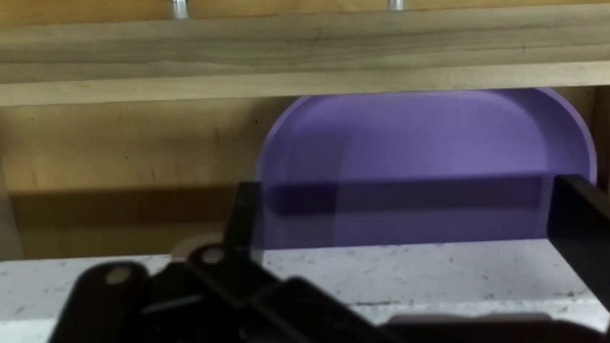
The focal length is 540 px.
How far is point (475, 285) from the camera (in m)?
0.175
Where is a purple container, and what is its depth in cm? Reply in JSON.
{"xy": [417, 166], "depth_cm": 30.6}
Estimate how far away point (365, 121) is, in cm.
29.8
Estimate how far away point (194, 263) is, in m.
0.114
